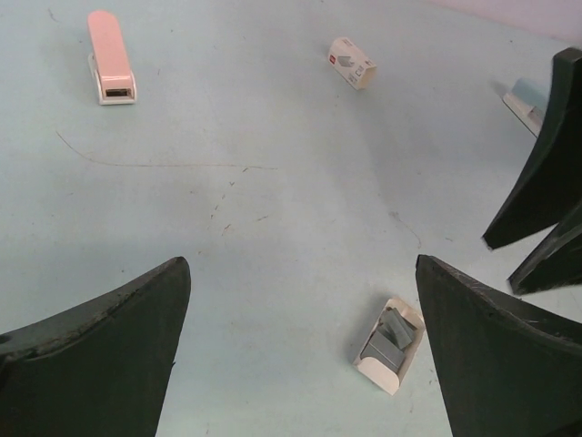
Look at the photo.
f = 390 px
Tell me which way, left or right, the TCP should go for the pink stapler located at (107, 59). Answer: left
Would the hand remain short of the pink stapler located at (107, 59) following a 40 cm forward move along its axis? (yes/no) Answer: no
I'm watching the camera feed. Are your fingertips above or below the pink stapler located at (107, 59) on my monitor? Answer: below
